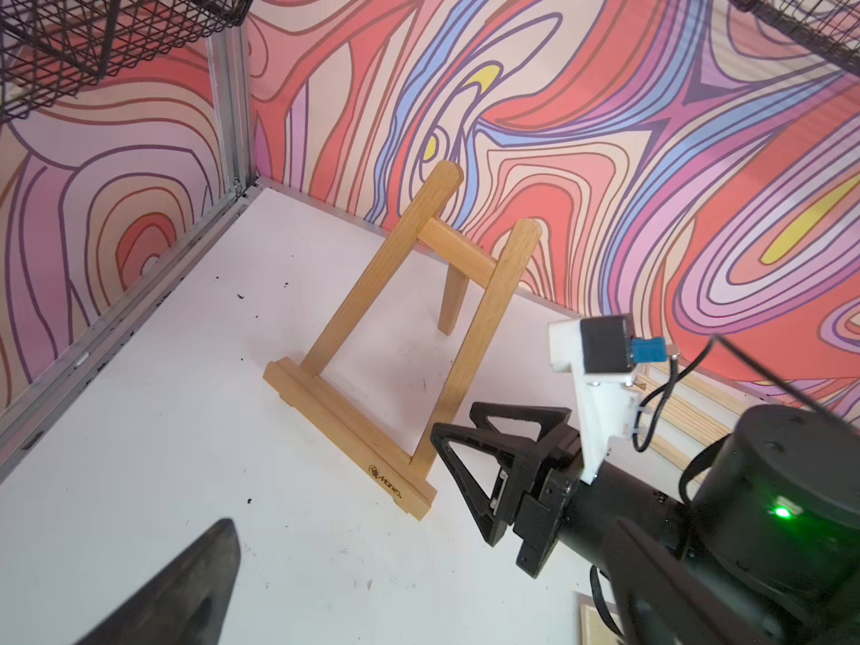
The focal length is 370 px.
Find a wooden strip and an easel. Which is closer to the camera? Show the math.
Wooden strip: pixel (446, 175), depth ≈ 26.5 cm
Easel: pixel (398, 471), depth ≈ 33.2 cm
Depths: 26.5 < 33.2
Answer: wooden strip
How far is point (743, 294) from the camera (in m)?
0.557
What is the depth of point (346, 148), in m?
0.541
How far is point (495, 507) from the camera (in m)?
0.248
